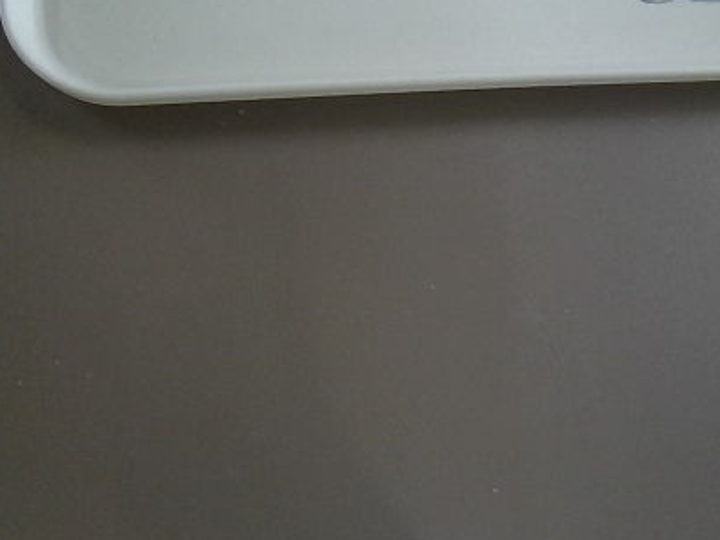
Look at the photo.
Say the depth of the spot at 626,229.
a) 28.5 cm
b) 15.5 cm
a) 28.5 cm
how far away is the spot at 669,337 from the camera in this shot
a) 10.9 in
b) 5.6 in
a) 10.9 in
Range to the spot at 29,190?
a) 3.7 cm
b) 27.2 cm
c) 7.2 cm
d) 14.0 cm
b) 27.2 cm
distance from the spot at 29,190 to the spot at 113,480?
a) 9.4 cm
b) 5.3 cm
a) 9.4 cm
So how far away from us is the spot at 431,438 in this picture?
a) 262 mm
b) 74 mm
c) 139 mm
a) 262 mm
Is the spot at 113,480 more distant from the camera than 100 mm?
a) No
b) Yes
b) Yes
